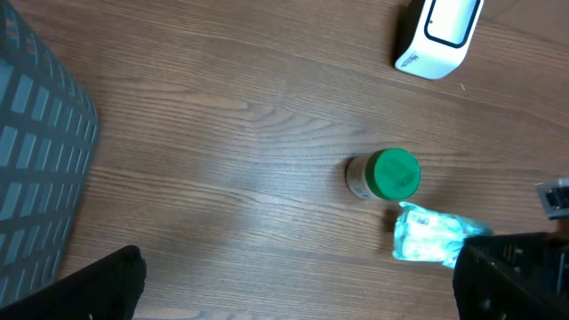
(1) In the picture, would the grey basket located at column 48, row 111 be moved right or left to get to the jar located at column 384, row 172?
Solution: right
(2) Would a finger opening of 0.14 m be too small for the jar located at column 384, row 172?
Solution: No
(3) Seen from the camera, does the jar located at column 384, row 172 appear farther or closer than the grey basket located at column 48, row 111?
Solution: farther
(4) To get to the jar located at column 384, row 172, what vertical direction in the photo does the grey basket located at column 48, row 111 need to move in?
Solution: down
